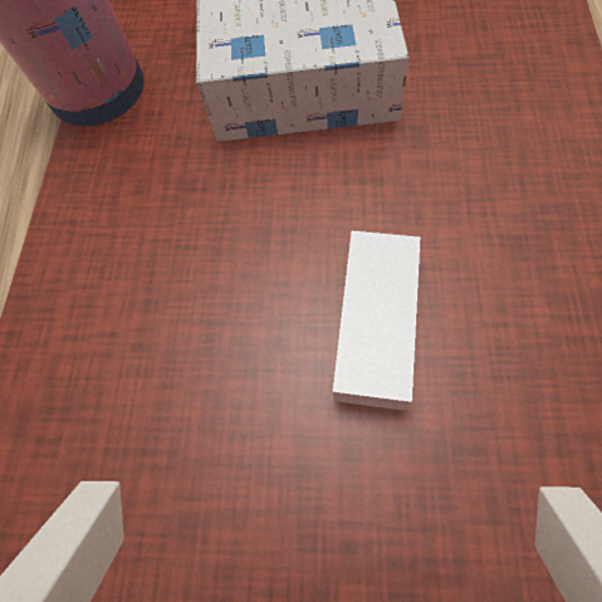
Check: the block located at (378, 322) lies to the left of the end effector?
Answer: No
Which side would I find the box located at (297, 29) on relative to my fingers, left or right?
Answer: Left
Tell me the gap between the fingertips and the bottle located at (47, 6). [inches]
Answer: 11.0 inches
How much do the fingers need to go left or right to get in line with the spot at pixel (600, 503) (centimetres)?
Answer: Right: 12.2 centimetres
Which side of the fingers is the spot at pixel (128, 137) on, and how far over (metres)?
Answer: Left: 0.130 metres
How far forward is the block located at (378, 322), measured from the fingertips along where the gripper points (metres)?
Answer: 0.145 metres
